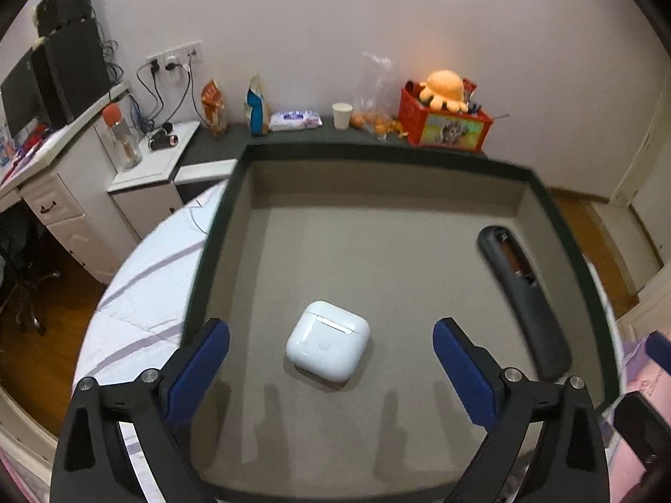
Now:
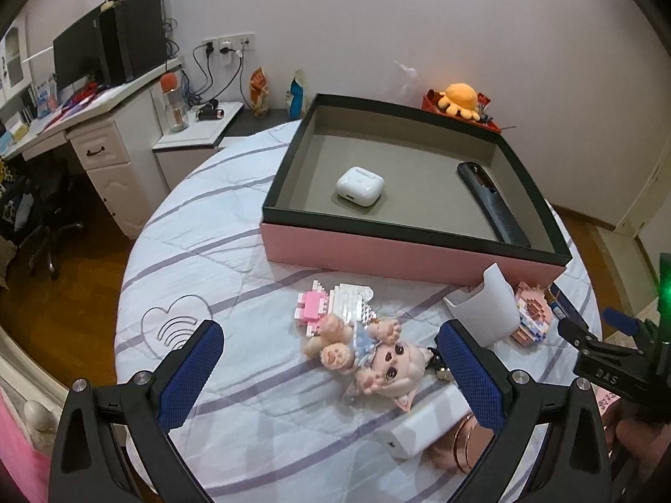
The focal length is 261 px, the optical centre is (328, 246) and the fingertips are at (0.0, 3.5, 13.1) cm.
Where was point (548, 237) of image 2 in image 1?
[596, 347]
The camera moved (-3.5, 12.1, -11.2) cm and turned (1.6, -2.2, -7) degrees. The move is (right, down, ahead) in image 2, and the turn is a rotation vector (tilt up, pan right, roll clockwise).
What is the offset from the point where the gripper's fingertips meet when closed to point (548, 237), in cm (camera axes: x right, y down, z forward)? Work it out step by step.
In image 1: (596, 347)
Lens distortion: too large to triangulate
Depth by eye ≈ 20.3 cm
Right of the camera ≈ 23.2 cm
Down from the camera ≈ -1.0 cm
From the fingertips = (right, down, depth) − fingertips = (23.2, -1.0, 20.3) − (0.0, 3.5, 13.1) = (23.2, -4.5, 7.2) cm
Would closing now pinch that exact spot? no
